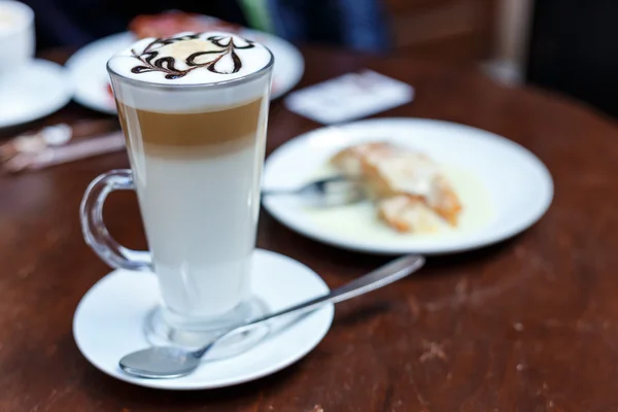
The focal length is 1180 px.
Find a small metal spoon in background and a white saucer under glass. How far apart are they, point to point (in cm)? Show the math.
Small metal spoon in background: at (192, 358), depth ≈ 58.5 cm
White saucer under glass: at (139, 299), depth ≈ 63.6 cm
Gap in the image plane ≈ 4.2 cm
Depth gap = 63.6 - 58.5 = 5.1 cm
Distance = √(gap in the image plane² + depth gap²) = √(4.2² + 5.1²) = 6.6 cm
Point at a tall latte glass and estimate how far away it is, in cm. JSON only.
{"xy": [190, 175], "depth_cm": 57.2}
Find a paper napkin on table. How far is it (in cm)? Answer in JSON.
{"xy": [349, 97], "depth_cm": 94.9}
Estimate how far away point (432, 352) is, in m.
0.614
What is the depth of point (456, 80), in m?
0.988
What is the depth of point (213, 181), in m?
0.577
